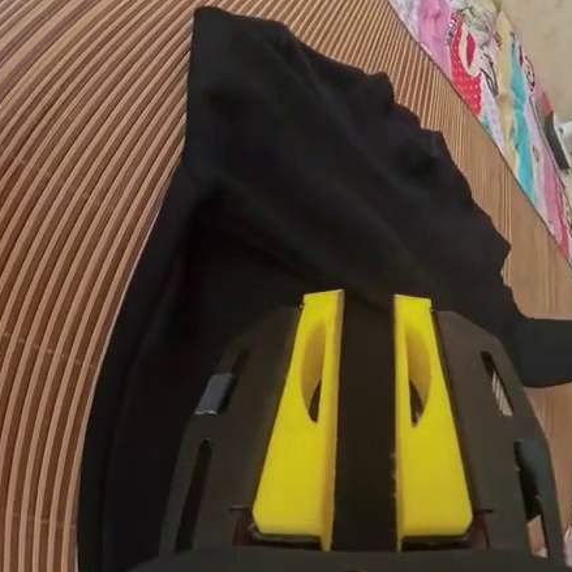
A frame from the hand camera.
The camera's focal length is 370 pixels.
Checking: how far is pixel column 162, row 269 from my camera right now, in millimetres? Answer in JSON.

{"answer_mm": 228}

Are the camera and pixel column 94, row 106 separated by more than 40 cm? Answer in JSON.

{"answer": false}

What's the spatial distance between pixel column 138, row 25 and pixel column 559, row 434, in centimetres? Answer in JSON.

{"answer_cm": 108.1}

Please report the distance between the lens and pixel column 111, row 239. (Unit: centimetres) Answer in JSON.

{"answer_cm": 22.0}

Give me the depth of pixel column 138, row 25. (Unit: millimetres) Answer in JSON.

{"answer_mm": 239}

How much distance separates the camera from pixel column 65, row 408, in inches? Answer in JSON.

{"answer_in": 7.4}

